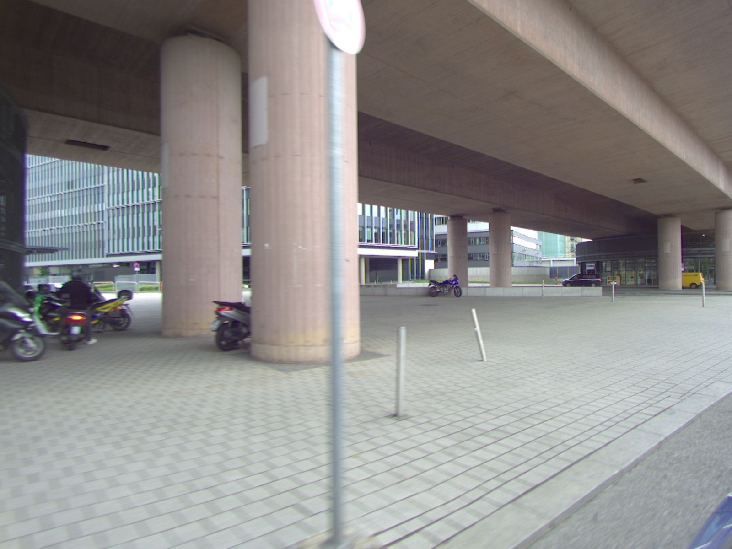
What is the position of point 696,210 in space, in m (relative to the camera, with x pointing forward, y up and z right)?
(45.68, 6.34, 33.87)

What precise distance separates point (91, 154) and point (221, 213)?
1611cm

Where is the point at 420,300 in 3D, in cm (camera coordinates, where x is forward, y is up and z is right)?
(2215, -121, 266)

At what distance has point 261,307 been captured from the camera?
7790mm

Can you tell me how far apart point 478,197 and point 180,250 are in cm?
3041

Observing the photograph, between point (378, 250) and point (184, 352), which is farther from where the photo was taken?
point (378, 250)

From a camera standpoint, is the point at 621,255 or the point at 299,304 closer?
the point at 299,304

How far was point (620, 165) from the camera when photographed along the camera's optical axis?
2680cm

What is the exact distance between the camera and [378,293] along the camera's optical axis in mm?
28390

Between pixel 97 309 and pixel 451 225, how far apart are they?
3635 centimetres

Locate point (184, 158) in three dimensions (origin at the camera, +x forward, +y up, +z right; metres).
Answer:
(11.17, 2.71, -4.42)

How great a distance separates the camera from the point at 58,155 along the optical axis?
2316 centimetres

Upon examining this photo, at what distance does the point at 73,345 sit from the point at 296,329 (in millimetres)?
5504

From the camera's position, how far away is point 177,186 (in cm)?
1119

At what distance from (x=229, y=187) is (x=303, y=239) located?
198 inches

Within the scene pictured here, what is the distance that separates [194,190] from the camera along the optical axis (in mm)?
11158

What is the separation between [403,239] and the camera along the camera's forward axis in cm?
7651

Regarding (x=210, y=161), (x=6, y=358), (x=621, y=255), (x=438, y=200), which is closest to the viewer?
(x=6, y=358)

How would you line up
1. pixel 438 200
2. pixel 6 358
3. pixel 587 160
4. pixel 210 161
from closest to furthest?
pixel 6 358, pixel 210 161, pixel 587 160, pixel 438 200

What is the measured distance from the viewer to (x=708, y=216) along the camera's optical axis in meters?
51.0

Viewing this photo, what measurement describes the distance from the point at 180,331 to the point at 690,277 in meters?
62.6

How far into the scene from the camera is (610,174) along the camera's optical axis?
2901 centimetres

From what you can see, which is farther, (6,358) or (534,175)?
(534,175)
